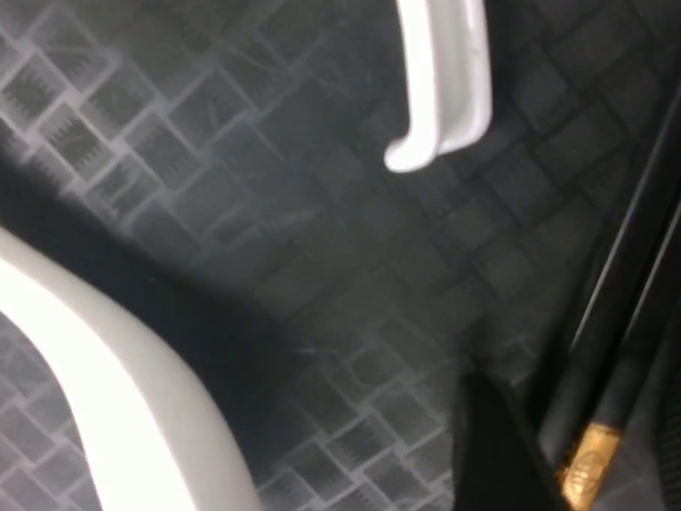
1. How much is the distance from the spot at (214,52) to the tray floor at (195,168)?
1.7 centimetres
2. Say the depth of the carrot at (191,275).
not visible
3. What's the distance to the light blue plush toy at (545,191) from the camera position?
no light blue plush toy in view
